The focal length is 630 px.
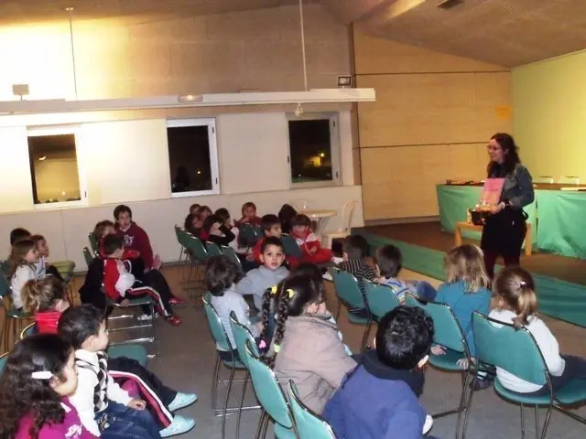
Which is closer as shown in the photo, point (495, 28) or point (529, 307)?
point (529, 307)

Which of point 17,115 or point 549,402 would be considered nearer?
point 549,402

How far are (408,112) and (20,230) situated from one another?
666 centimetres

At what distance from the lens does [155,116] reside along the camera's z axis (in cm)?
932

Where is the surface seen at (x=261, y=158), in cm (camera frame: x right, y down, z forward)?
(-50, -96, 985)

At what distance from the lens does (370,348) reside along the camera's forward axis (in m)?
2.02

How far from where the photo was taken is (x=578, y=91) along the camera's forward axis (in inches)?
371

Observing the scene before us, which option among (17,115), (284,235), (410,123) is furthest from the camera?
(410,123)

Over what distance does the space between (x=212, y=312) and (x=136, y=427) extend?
0.87m

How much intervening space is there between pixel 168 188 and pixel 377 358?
7.99m

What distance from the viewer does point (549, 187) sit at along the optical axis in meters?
7.49

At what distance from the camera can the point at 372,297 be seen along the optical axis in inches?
142

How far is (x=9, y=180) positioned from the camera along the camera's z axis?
888cm

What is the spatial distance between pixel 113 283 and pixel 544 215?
185 inches

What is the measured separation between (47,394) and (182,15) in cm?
808

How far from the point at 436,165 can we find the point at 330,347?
8679 mm

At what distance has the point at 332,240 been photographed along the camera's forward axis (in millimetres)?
8438

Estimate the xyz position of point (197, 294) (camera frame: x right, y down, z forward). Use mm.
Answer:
(-1087, 848, 7109)

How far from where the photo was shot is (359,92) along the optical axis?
24.7ft

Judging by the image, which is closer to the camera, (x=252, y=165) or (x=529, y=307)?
(x=529, y=307)

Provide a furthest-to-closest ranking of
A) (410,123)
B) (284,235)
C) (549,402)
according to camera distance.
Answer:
(410,123), (284,235), (549,402)

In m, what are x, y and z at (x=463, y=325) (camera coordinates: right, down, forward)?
(0.89, 0.55, 3.26)

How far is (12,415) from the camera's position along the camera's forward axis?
1.87 meters
